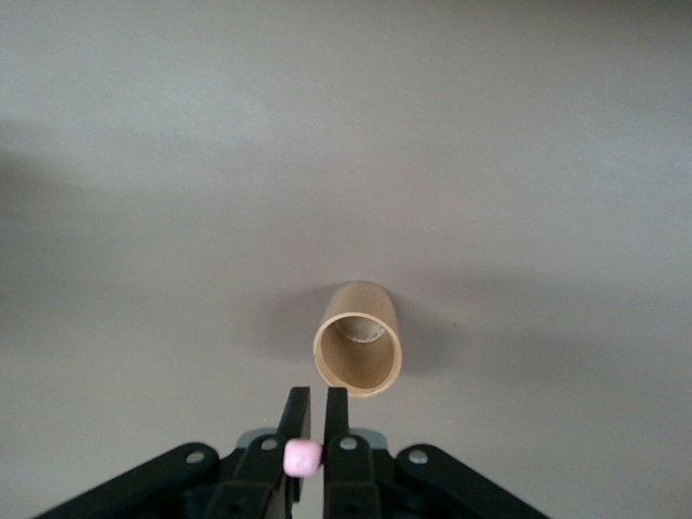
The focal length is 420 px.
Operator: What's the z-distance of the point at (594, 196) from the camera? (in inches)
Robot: 18.2 in.
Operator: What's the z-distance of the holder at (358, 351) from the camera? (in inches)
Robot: 18.6 in.
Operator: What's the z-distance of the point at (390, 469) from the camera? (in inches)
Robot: 4.4 in.
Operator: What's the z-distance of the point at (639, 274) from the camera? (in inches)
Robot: 18.7 in.
